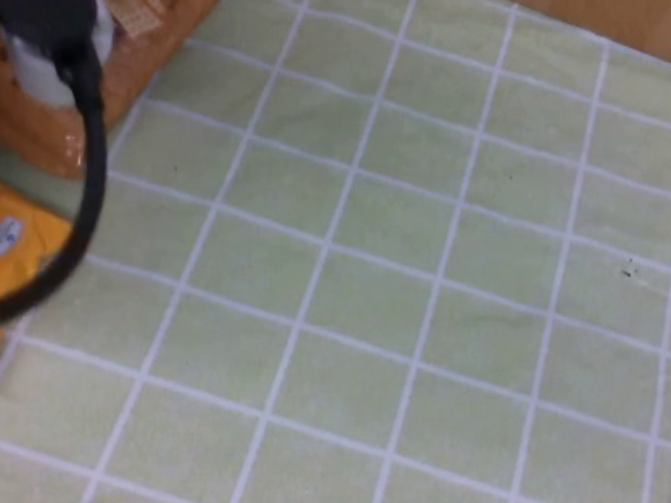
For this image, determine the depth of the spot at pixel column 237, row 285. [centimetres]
39.5 cm
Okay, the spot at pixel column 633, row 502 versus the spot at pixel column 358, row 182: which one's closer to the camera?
the spot at pixel column 633, row 502
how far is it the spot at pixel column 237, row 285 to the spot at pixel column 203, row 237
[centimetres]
2.6 cm
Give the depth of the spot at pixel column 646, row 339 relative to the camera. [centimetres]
40.9 cm
